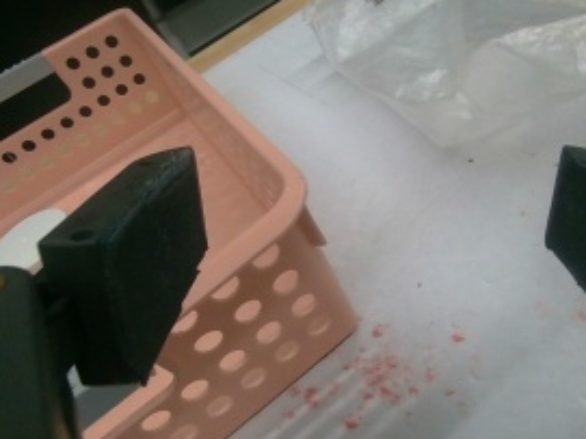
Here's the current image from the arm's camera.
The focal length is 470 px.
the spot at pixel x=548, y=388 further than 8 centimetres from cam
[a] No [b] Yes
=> [b]
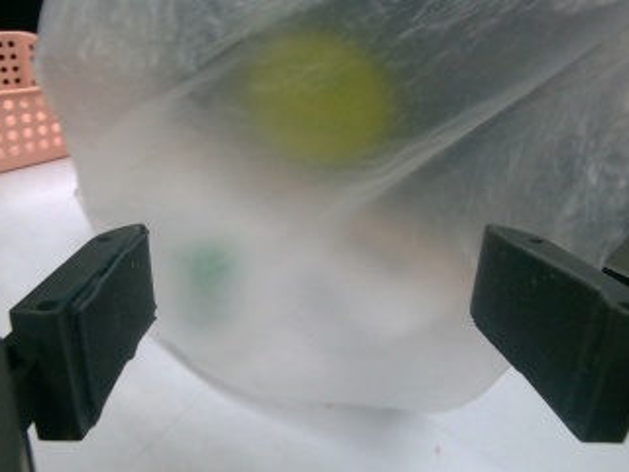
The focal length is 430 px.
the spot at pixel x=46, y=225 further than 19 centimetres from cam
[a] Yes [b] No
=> [a]
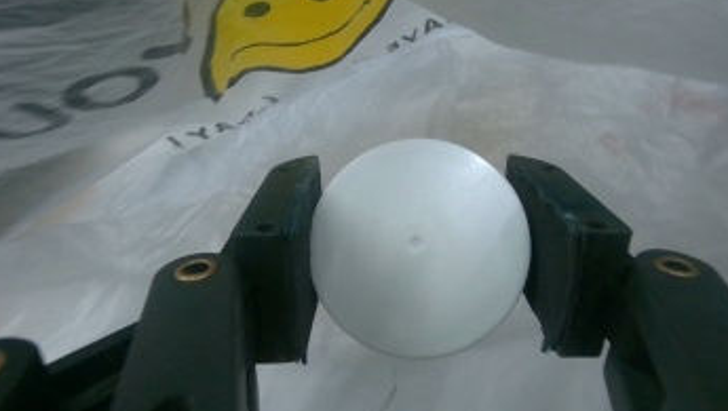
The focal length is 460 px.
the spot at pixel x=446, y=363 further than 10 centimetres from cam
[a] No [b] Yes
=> [b]
